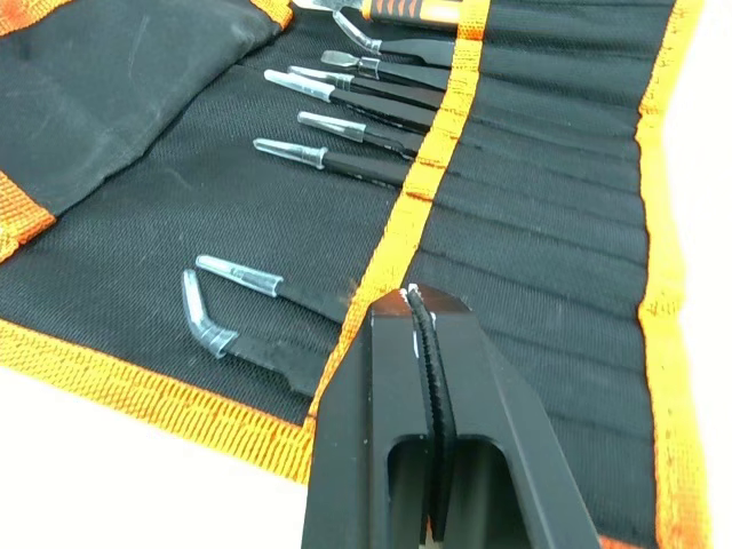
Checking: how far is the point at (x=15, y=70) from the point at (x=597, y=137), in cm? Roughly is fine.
About 20 centimetres.
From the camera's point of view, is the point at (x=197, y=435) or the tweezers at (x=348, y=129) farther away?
The tweezers at (x=348, y=129), it's more distant.
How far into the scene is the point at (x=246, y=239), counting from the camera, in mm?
119 millimetres or so.
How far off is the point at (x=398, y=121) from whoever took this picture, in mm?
Roughly 147 millimetres.
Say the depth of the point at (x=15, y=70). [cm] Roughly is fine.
I'd estimate 15 centimetres.
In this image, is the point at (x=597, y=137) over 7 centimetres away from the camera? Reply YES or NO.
YES.
